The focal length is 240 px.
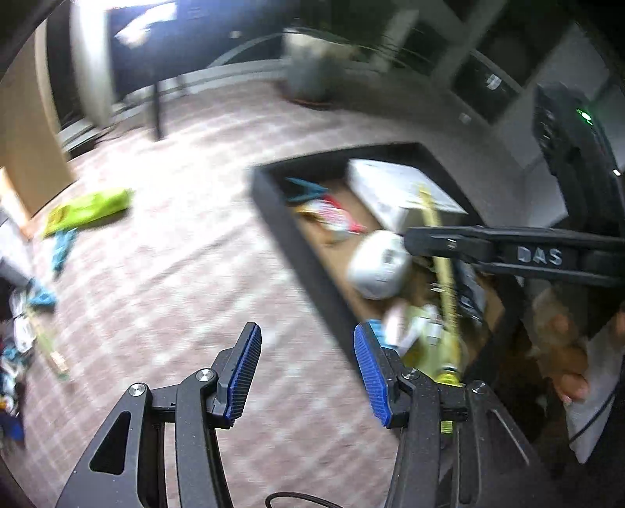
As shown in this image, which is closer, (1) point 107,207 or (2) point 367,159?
(1) point 107,207

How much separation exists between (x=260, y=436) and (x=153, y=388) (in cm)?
10.5

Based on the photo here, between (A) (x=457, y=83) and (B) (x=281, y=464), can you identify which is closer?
(B) (x=281, y=464)

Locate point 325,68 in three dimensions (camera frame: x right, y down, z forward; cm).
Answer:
(2.8, -33.4, 30.9)

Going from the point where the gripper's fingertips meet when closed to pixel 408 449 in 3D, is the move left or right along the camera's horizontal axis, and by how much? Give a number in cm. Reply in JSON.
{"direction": "right", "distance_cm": 2.5}

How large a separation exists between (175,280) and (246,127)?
253 mm

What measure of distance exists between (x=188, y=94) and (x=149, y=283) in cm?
36.6

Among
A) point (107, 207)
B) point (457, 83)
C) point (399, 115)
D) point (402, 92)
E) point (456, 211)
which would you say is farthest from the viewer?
point (457, 83)

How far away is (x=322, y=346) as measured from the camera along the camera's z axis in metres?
0.221

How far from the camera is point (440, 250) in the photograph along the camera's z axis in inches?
5.13

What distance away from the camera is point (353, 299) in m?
0.246

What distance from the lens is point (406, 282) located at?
272 mm

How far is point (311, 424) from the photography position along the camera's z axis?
7.38 inches

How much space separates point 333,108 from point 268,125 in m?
0.165

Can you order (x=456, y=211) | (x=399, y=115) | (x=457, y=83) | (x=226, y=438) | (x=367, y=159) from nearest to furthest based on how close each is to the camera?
(x=226, y=438)
(x=456, y=211)
(x=367, y=159)
(x=399, y=115)
(x=457, y=83)

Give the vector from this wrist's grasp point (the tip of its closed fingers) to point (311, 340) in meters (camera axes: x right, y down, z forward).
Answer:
(0.003, 0.037, 0.091)

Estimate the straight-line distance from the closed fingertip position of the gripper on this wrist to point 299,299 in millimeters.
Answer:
104

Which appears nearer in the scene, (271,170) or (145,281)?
(145,281)

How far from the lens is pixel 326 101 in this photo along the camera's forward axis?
0.394 m

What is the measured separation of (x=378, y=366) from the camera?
0.078m

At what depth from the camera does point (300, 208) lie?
0.898ft

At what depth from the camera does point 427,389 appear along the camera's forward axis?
0.209 feet

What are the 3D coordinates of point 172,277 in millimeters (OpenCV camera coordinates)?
(-131, 13, 206)

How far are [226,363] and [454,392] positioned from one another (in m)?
0.083

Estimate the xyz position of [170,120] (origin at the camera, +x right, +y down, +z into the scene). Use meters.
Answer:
(-0.221, -0.231, 0.287)

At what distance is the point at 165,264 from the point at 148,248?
2.8 centimetres

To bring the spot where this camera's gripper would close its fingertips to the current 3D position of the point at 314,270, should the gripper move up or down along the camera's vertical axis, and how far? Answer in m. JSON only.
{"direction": "up", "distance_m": 0.029}
